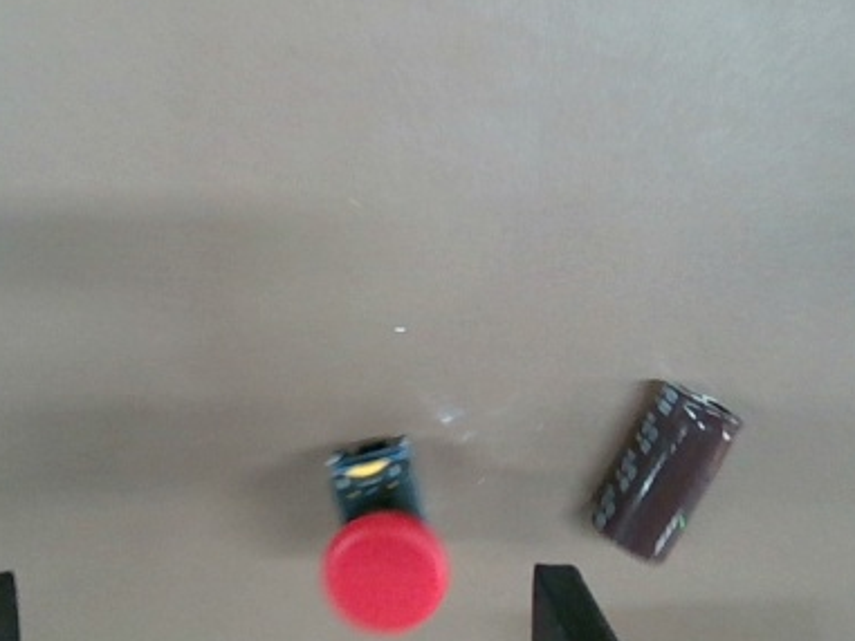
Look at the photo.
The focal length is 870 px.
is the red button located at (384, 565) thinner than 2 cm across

No

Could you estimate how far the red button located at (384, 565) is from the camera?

26.6 cm

